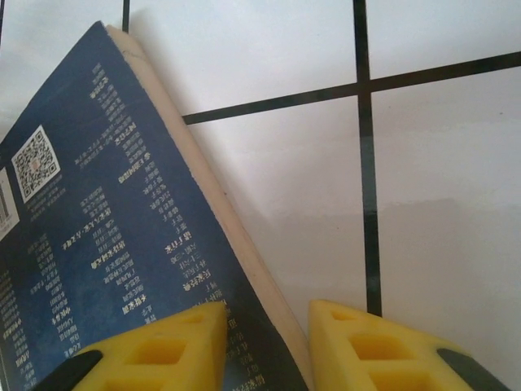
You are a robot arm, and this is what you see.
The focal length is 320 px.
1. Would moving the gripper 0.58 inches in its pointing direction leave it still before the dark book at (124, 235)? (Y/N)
Y
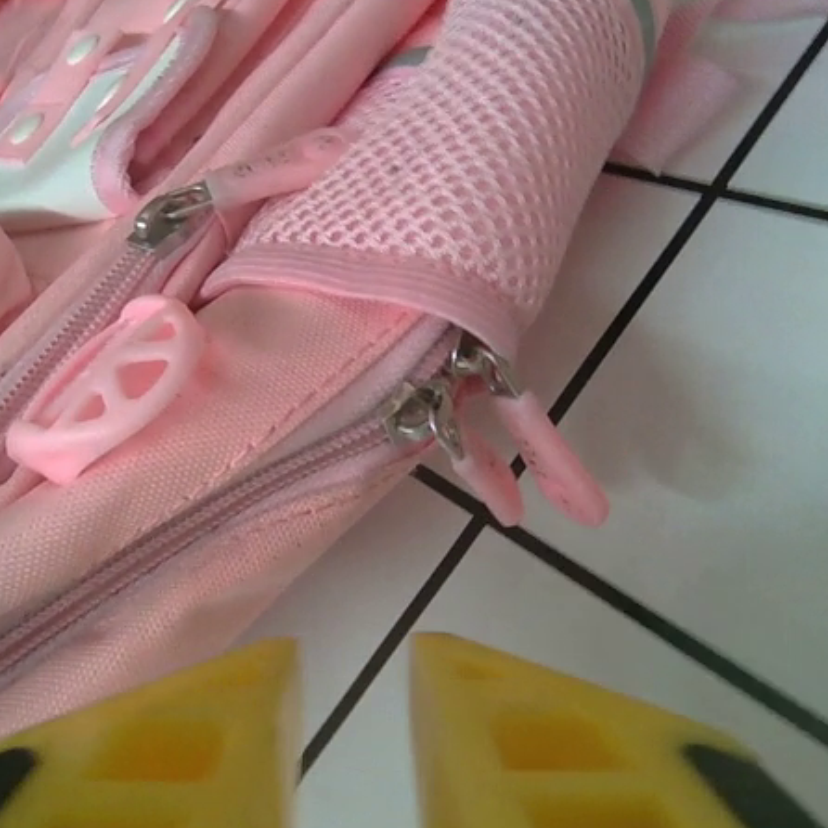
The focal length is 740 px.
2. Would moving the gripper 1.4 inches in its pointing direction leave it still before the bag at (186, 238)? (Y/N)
Y
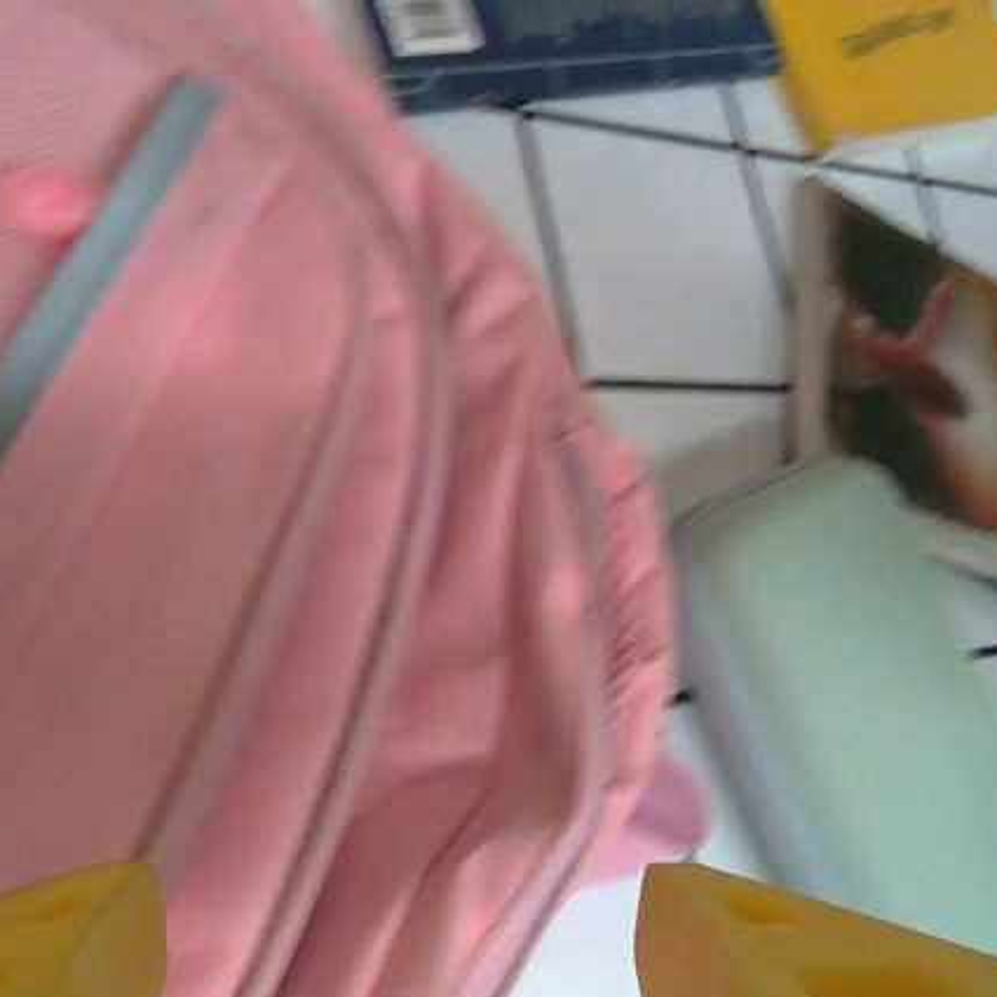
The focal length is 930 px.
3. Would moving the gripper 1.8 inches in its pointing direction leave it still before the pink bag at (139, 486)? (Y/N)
Y
